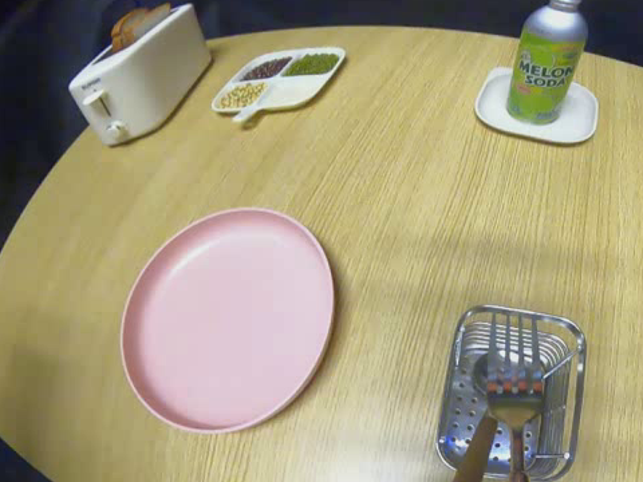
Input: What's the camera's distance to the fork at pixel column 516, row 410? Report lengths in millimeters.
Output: 156 mm
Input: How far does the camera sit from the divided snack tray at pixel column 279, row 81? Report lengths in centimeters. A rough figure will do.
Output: 55 cm
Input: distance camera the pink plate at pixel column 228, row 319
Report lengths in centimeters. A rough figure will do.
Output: 37 cm
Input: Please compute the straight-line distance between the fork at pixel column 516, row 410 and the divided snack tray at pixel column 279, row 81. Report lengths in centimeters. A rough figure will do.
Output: 53 cm
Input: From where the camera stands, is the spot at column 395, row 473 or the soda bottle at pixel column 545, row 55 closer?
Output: the spot at column 395, row 473
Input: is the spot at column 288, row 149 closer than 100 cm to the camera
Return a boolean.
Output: true
